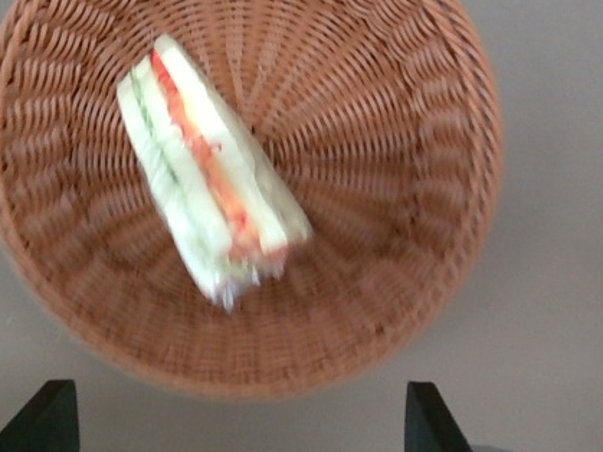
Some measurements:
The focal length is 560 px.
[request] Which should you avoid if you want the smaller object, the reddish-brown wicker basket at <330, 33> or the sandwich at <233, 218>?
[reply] the reddish-brown wicker basket
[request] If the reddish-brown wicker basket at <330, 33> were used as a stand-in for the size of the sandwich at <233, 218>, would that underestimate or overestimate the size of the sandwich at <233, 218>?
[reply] overestimate
